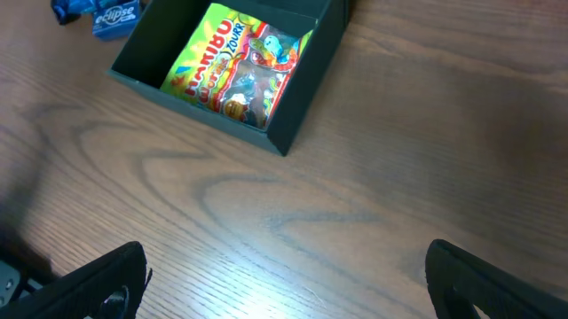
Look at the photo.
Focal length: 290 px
Input: I'd like the distance from the camera to the Haribo packet at 232,71. Report lengths in cm.
Output: 34.2 cm
Input: is the gripper right of the Haribo packet at 232,71
Output: yes
